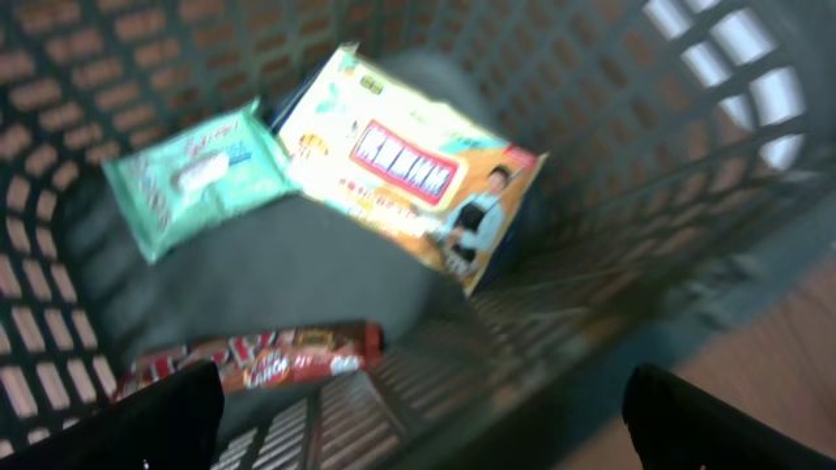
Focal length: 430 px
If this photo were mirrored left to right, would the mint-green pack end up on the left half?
No.
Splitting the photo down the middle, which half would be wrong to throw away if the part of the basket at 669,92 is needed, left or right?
Right.
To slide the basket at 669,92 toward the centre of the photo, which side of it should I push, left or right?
Right.
